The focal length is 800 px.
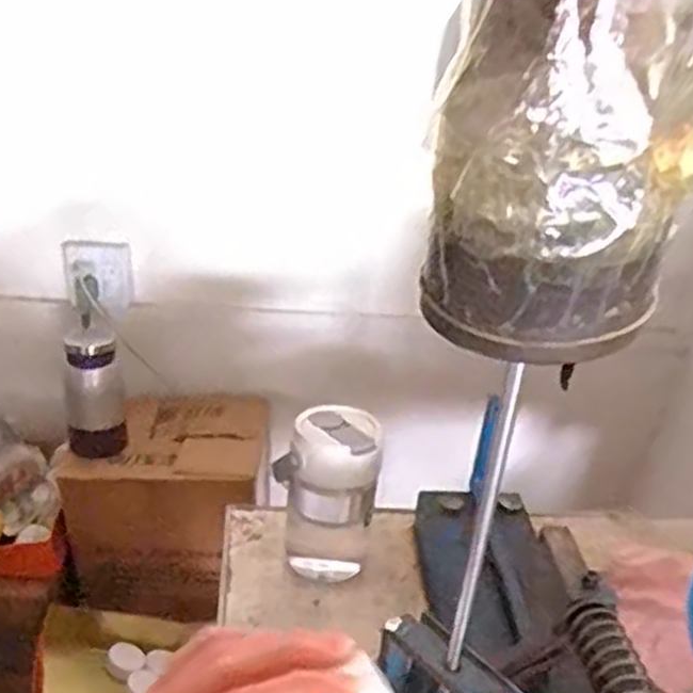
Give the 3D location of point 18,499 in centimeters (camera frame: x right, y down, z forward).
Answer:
(-48.0, 21.8, 109.4)

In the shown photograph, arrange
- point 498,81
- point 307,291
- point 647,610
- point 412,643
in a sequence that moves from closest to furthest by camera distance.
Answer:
point 498,81, point 412,643, point 647,610, point 307,291

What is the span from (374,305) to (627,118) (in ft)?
3.276

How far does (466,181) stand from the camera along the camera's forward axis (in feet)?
0.676

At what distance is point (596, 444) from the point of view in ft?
4.097

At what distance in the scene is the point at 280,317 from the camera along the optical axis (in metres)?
1.191

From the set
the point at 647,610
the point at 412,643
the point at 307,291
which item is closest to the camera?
the point at 412,643

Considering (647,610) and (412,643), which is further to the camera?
(647,610)

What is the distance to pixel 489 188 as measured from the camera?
204 millimetres

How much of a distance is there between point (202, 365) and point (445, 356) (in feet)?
1.162

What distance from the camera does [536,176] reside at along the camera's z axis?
0.652ft

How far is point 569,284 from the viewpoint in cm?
20.9

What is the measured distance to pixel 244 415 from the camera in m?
1.159

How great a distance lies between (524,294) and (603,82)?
0.048 meters

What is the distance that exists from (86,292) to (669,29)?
0.989 meters

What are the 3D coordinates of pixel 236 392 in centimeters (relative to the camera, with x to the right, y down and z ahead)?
(-17.0, 7.2, 120.9)

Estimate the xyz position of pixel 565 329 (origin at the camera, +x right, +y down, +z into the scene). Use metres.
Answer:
(0.052, -0.002, 0.214)

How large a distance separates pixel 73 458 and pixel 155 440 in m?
0.124

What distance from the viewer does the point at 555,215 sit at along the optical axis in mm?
199

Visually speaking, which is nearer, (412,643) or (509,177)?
(509,177)

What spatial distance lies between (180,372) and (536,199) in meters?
1.039

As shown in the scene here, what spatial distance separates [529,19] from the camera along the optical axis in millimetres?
189

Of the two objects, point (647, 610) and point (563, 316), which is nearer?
point (563, 316)
